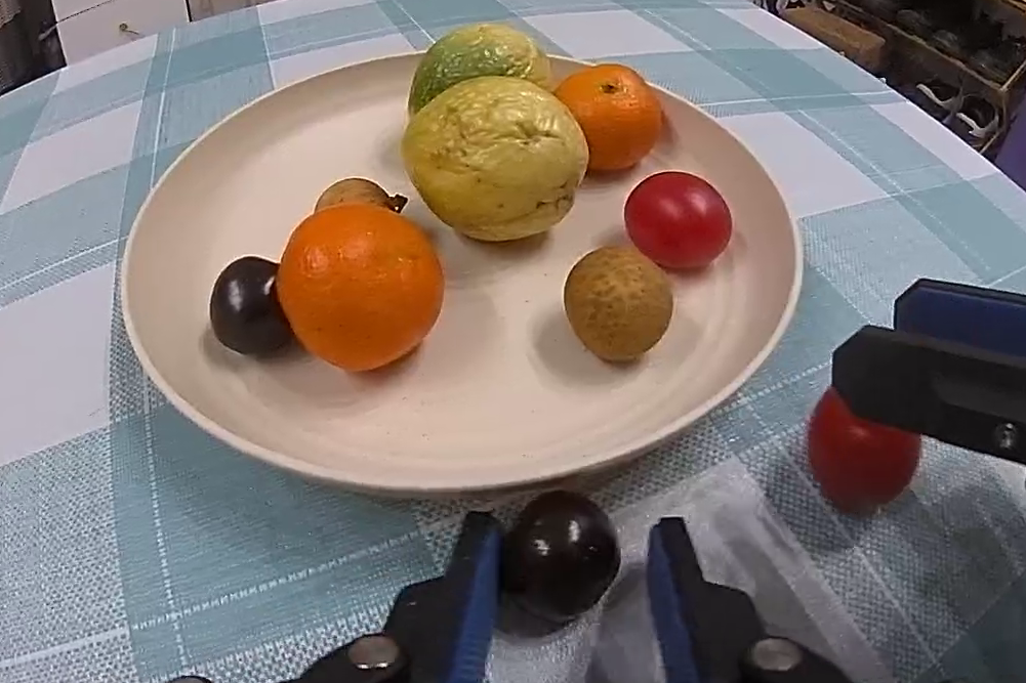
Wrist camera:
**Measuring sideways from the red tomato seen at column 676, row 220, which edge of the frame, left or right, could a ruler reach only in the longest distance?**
Left

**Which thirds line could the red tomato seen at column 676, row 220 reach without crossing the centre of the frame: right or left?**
Right

